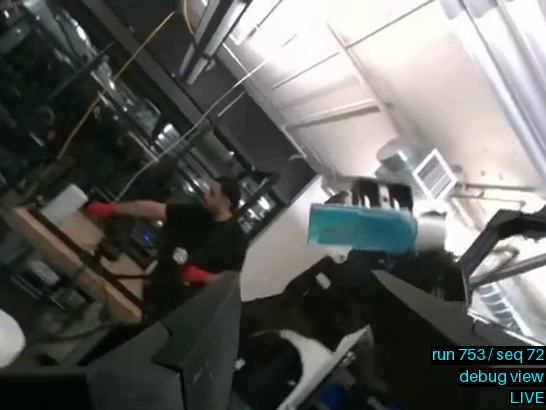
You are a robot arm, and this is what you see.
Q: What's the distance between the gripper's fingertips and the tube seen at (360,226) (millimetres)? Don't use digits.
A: One hundred sixty-five millimetres
